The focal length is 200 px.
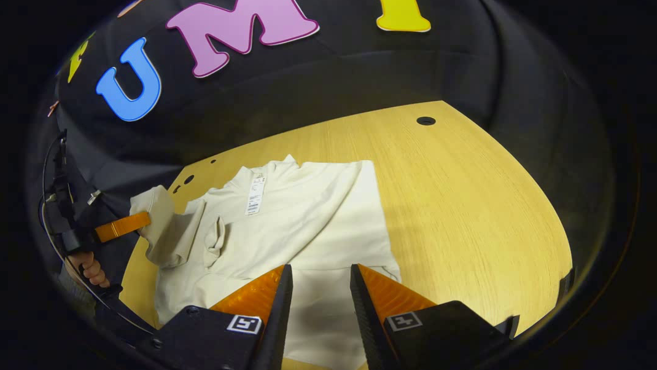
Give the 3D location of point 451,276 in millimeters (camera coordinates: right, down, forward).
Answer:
(163, 135, 194)

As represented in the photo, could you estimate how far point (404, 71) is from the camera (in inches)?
18.89

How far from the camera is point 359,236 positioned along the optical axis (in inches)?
11.20

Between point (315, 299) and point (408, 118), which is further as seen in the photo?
point (408, 118)

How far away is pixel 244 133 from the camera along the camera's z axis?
0.625 metres

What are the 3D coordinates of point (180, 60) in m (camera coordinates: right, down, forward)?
(-0.402, -0.396, 0.317)

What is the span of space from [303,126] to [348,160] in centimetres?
28.1

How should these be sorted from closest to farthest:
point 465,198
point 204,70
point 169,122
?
point 465,198 < point 204,70 < point 169,122

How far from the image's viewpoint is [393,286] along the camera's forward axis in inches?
4.26

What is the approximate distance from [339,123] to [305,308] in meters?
0.569

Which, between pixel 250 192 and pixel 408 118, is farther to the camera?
pixel 408 118

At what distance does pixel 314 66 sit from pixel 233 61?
0.735ft

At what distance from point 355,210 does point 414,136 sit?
283 millimetres

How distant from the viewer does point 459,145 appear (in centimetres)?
37.7

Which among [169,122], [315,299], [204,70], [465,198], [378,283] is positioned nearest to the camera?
[378,283]

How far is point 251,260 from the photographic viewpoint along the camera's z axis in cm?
29.2

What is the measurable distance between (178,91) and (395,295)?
27.55 inches

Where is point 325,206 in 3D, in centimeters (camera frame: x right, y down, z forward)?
(-0.4, 4.0, 31.7)

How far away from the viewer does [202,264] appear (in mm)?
309

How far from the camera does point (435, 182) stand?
1.068ft

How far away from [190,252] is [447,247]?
49.9cm

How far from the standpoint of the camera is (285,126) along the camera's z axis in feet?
2.076

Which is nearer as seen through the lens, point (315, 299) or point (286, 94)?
point (315, 299)
